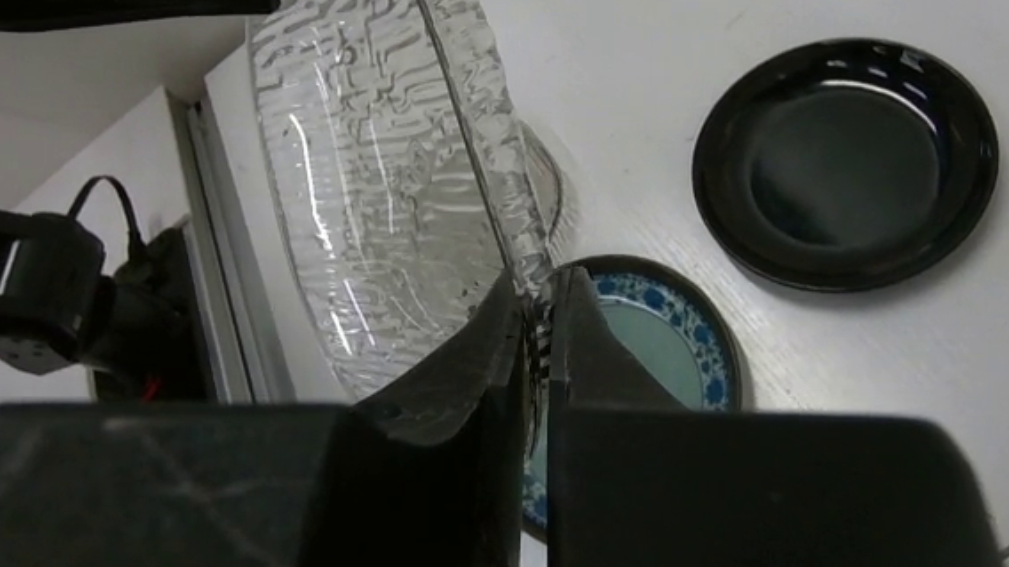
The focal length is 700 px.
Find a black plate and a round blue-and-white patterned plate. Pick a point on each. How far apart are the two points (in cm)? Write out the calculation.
Black plate: at (848, 160), depth ≈ 37.1 cm
Round blue-and-white patterned plate: at (658, 313), depth ≈ 37.4 cm
Gap in the image plane ≈ 13.0 cm
Depth gap = 37.4 - 37.1 = 0.3 cm
Total distance = √(gap in the image plane² + depth gap²) = √(13.0² + 0.3²) = 13.0 cm
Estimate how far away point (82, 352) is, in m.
0.45
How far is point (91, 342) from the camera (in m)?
0.46
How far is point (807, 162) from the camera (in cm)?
38.0
